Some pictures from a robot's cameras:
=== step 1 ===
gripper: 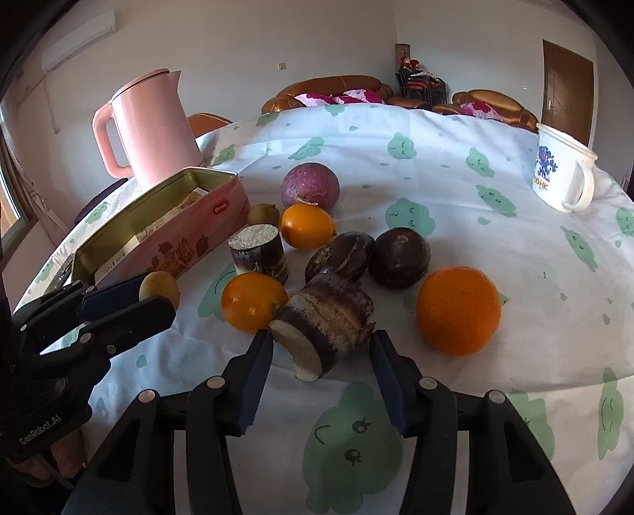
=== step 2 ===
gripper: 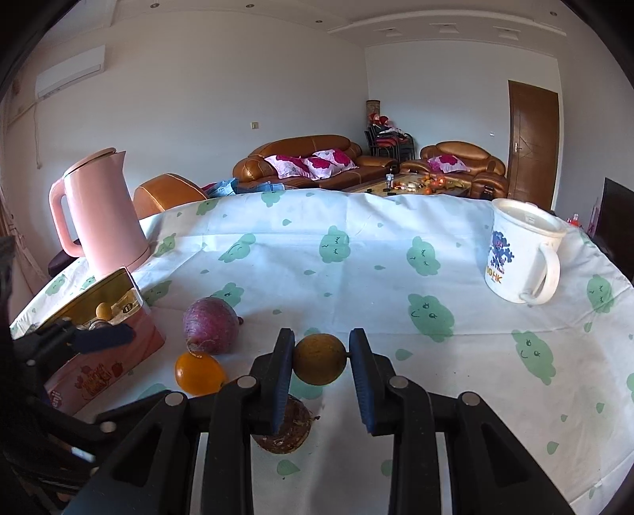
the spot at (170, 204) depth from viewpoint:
111.2 cm.
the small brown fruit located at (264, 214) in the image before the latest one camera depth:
20.1 cm.
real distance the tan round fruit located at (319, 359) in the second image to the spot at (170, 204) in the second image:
135.8 cm.
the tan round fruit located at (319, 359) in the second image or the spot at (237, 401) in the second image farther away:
The tan round fruit located at (319, 359) in the second image.
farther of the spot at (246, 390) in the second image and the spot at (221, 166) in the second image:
The spot at (221, 166) in the second image.
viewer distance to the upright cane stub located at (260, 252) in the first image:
14.6 cm.
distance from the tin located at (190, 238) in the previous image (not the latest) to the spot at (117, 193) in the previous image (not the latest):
43.6 cm.
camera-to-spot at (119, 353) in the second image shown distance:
15.9 cm.
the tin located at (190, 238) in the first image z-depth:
18.8 cm.
